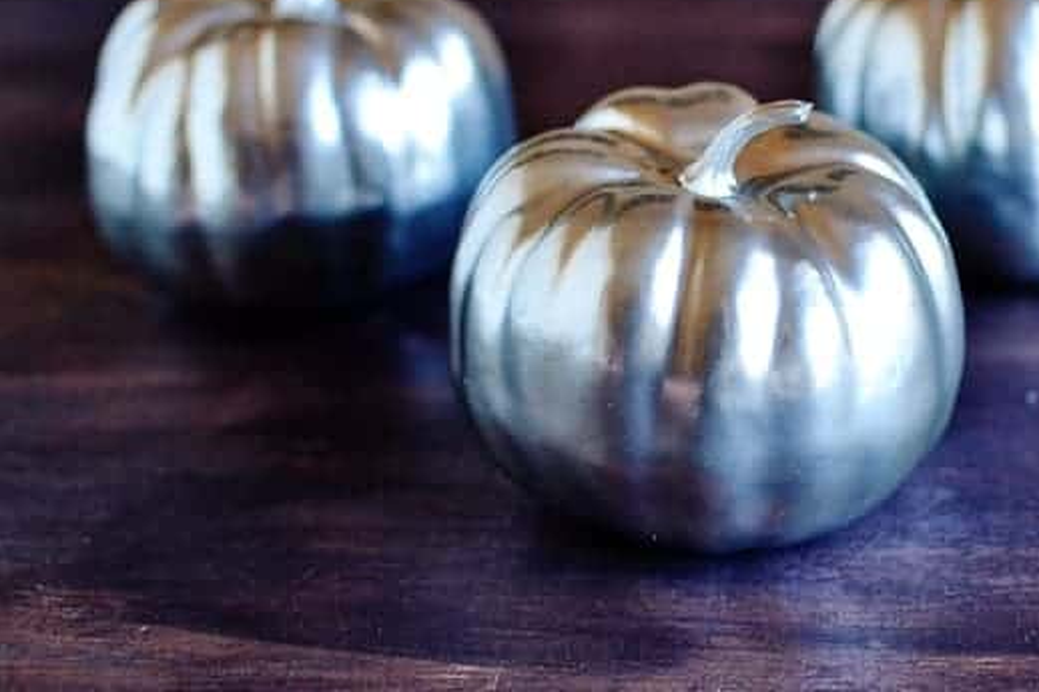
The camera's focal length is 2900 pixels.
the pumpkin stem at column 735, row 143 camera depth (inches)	18.2
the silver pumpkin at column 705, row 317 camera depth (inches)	17.4
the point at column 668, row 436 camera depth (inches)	17.5
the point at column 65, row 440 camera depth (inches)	19.8
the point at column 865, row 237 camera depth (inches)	18.0
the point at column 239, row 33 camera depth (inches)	20.8
